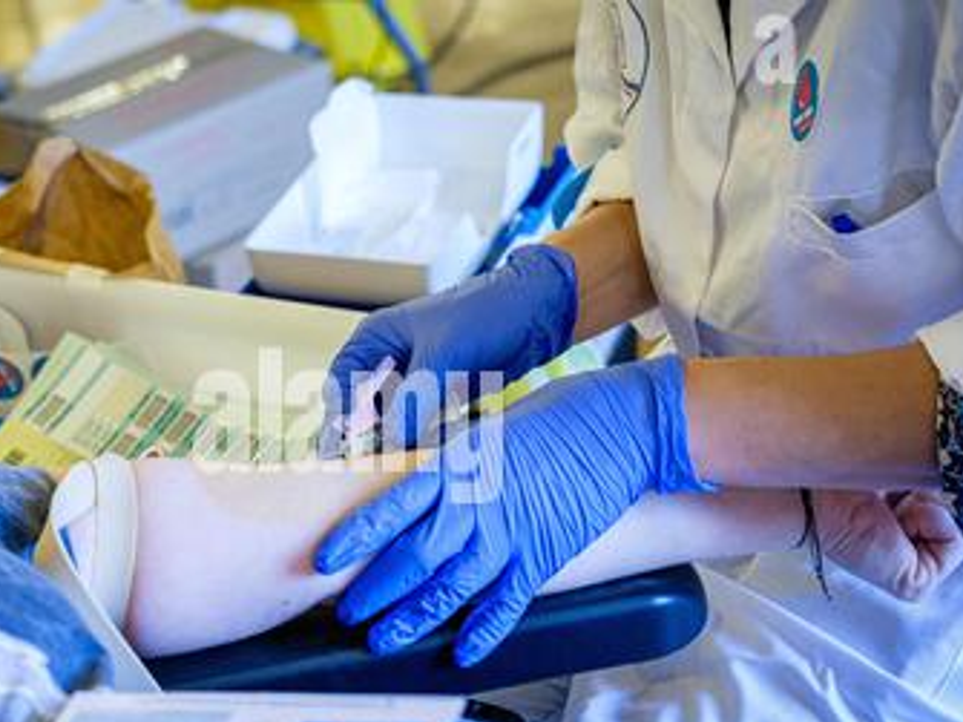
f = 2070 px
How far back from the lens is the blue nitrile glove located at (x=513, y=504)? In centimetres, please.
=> 112 cm.
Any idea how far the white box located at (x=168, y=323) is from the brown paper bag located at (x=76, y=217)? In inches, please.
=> 7 in.
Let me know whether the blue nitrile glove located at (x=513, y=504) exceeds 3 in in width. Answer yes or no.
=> Yes.
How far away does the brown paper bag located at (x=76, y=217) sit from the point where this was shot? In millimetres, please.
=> 1475 mm.
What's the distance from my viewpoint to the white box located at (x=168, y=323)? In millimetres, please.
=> 1344 mm.
